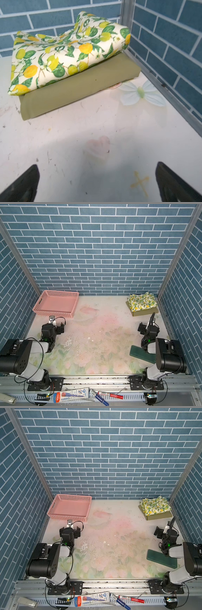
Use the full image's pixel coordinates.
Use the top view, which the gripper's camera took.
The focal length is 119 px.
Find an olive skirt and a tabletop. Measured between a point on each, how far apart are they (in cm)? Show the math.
Olive skirt: pixel (70, 93), depth ≈ 20.7 cm
Tabletop: pixel (52, 146), depth ≈ 18.1 cm
Gap in the image plane ≈ 8.0 cm
Depth gap = 20.7 − 18.1 = 2.6 cm
Distance = √(gap in the image plane² + depth gap²) = √(8.0² + 2.6²) = 8.4 cm
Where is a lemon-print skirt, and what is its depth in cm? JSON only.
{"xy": [63, 53], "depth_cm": 20.5}
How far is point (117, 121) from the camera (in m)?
0.205
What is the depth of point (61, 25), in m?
0.380
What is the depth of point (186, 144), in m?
0.178
